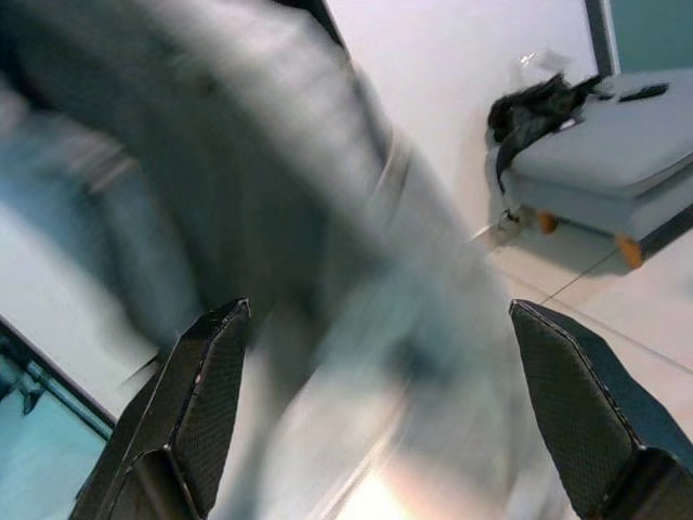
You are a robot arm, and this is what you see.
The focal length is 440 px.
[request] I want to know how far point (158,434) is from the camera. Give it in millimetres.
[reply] 68mm
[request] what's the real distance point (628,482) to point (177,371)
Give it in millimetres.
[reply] 77mm
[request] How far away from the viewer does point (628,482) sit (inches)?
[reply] 2.7in
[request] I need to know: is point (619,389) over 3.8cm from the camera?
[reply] Yes
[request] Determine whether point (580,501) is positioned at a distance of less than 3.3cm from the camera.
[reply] No
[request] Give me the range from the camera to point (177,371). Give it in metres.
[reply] 0.080m
